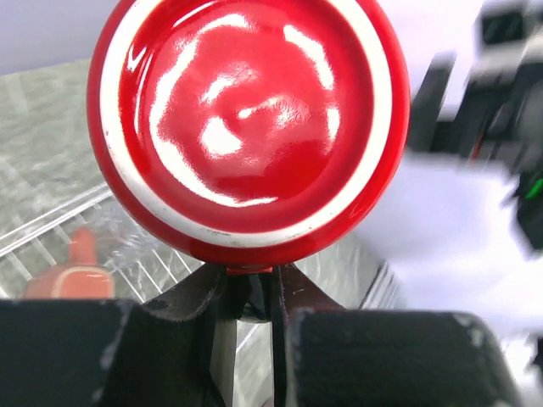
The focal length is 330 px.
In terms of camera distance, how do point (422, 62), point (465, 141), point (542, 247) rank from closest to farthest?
1. point (465, 141)
2. point (542, 247)
3. point (422, 62)

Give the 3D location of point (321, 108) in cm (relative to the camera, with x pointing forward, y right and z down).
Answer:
(8.6, 1.3, -2.5)

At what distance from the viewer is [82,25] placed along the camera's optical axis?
0.46 metres

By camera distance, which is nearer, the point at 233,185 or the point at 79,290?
the point at 233,185

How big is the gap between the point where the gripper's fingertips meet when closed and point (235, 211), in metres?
0.07

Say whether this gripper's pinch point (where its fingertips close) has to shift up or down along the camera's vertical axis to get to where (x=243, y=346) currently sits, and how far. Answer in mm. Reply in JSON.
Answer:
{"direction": "down", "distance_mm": 219}

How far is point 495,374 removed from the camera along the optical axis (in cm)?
3.0

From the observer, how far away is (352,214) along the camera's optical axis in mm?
87

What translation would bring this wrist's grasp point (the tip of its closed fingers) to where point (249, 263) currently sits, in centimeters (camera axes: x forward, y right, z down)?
(-6.2, 0.0, -0.3)

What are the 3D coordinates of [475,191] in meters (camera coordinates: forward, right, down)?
(0.688, 0.429, -0.030)

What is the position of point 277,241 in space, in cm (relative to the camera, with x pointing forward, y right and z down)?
(8.4, 0.2, 0.9)

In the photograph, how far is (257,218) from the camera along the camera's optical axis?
84 millimetres

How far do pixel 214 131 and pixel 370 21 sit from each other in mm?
46

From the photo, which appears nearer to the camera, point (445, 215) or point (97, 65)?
point (97, 65)

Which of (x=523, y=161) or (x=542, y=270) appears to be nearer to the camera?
(x=523, y=161)

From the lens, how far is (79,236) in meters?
0.34

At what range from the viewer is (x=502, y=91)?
0.918ft

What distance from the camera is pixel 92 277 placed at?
1.005 ft

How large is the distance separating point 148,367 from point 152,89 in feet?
0.23

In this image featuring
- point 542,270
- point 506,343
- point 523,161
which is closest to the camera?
point 523,161

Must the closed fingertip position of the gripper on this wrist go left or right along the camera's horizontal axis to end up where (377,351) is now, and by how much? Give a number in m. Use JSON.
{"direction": "right", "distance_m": 0.016}

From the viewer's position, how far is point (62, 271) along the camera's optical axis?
0.30 m

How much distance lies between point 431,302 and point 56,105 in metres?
0.94

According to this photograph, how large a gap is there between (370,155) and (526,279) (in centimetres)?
85.5

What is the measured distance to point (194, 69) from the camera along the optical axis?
8.6 centimetres

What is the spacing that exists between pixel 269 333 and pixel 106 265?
0.30 m
